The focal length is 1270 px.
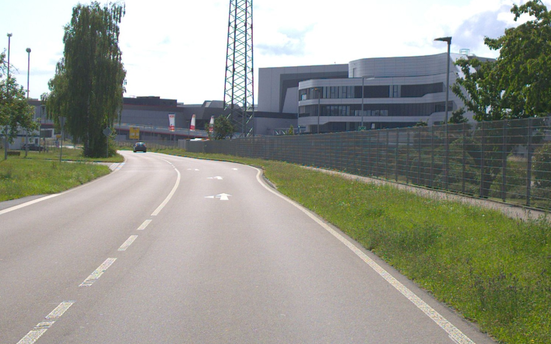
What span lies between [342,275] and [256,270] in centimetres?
123

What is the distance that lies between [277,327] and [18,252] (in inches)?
307

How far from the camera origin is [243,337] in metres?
10.0

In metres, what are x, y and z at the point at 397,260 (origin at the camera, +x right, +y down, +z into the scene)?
(1.59, 1.14, 16.56)

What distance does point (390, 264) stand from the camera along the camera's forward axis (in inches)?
634

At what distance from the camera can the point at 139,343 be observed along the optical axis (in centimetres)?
976

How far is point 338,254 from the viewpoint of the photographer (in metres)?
17.6

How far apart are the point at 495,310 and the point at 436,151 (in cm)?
3327

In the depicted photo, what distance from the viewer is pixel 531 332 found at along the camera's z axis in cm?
994

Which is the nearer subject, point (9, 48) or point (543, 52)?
point (543, 52)

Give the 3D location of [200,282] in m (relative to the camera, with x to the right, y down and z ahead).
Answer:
(-0.82, 1.21, 14.04)

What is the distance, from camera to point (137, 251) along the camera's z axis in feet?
58.3

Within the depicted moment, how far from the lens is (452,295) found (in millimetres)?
12621

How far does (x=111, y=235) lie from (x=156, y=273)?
6062mm

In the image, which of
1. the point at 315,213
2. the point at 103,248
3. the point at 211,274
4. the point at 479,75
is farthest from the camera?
the point at 479,75

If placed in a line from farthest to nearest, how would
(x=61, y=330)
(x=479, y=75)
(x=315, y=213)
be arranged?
(x=479, y=75) → (x=315, y=213) → (x=61, y=330)

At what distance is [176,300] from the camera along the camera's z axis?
1237 cm

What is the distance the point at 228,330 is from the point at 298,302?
2.03 meters

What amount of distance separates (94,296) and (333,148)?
63.9 meters

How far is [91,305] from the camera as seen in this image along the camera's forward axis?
12.0 meters

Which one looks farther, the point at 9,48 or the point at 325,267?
the point at 9,48

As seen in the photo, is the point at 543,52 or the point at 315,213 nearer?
the point at 315,213

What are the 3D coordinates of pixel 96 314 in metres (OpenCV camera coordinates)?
(-1.62, 1.28, 11.47)
